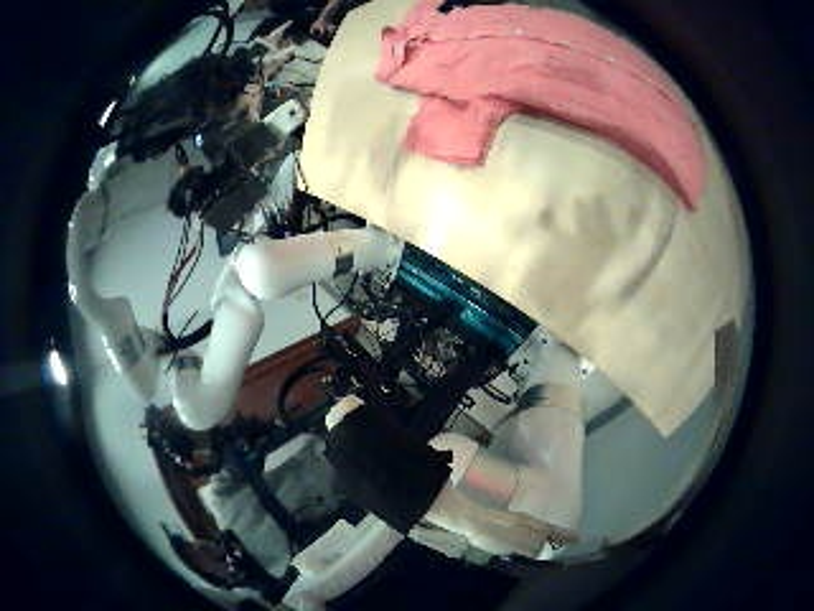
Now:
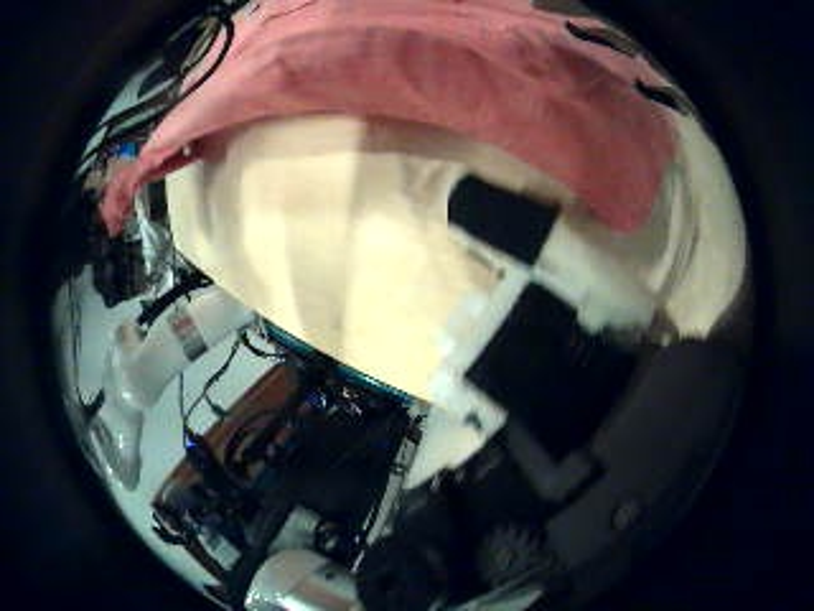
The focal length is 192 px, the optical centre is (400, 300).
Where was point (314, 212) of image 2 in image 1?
[530, 198]
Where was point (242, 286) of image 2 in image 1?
[421, 227]
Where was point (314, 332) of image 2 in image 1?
[487, 269]
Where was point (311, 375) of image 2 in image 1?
[442, 312]
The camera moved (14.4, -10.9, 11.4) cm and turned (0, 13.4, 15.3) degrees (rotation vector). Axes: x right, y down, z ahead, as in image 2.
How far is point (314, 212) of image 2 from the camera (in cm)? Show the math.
Match in image 1: (530, 198)
Lens distortion: too large to triangulate
Estimated depth ≈ 12.5 cm
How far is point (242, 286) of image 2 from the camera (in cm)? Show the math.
Match in image 1: (421, 227)
Lens distortion: too large to triangulate
Estimated depth ≈ 22.1 cm
